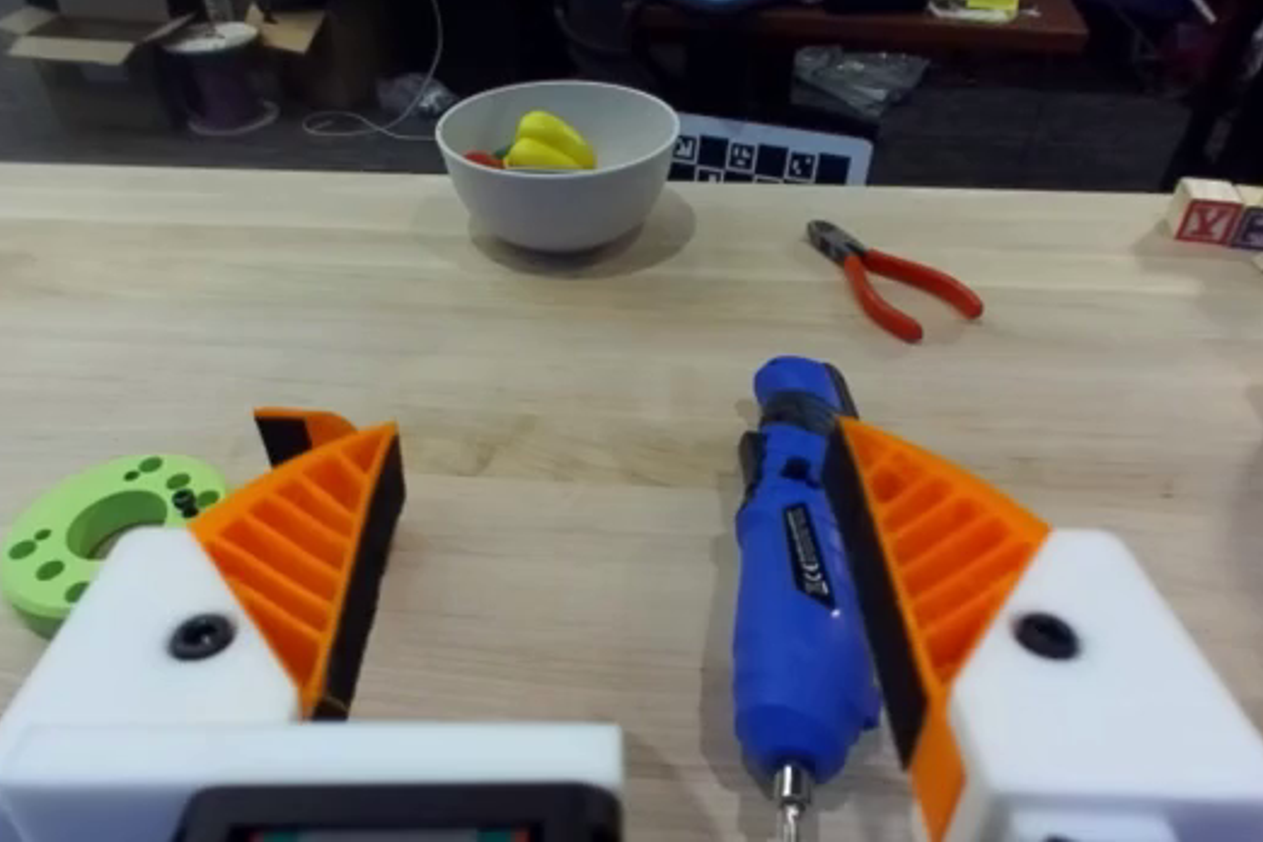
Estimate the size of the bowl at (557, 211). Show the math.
True span ≈ 13.0 cm
Edge pixels: (446, 165), (669, 165)
Span in the image = 669 − 446 = 223 px
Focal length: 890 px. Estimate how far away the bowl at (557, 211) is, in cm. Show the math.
Distance from the camera = focal length × true span / span in the image = 890 × 13.0 / 223 = 51.9 cm
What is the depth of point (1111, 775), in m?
0.102
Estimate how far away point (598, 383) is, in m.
0.462
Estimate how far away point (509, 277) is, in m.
0.545
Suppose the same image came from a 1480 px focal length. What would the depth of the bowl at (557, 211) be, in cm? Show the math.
Distance from the camera = focal length × true span / span in the image = 1480 × 13.0 / 223 = 86.3 cm
